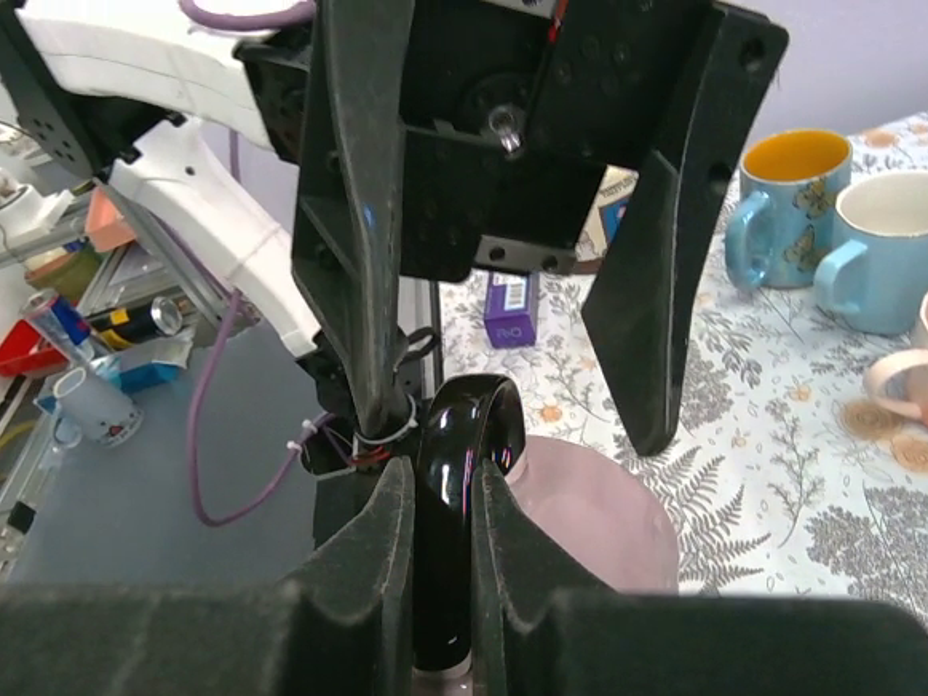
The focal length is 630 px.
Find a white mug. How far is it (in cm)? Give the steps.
Location: (96, 411)
Opposite edges: (97, 375), (97, 442)
Size in pixels = 442 - 375 = 67 px
True size ~ 8.5 cm
Depth = focal length * true size / size in pixels = 630 * 8.5 / 67 = 79.9 cm
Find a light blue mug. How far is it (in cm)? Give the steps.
Location: (874, 259)
Opposite edges: (867, 333), (913, 171)
Size in pixels = sqrt((913 - 867)**2 + (333 - 171)**2) = 168 px
True size ~ 12.5 cm
Depth = focal length * true size / size in pixels = 630 * 12.5 / 168 = 46.9 cm
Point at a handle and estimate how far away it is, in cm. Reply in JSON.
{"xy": [746, 259], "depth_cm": 54.9}
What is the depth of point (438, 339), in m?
0.697
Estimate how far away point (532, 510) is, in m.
0.158
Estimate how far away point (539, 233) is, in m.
0.217
